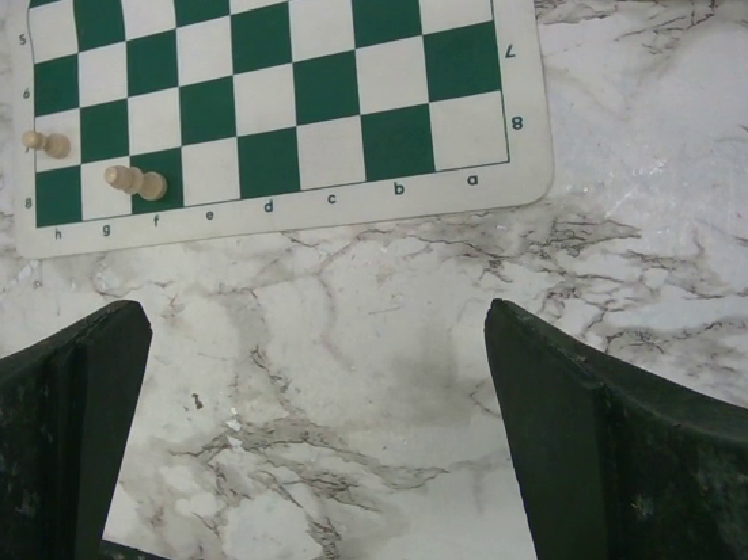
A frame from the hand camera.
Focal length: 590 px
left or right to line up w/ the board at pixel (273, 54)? left
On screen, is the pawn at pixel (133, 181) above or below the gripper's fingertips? above
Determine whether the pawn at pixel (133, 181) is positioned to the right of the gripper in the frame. no
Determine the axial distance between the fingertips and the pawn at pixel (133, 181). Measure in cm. 15.7 cm
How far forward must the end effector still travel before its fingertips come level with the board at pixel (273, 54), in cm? 21.5 cm
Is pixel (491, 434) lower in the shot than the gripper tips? yes
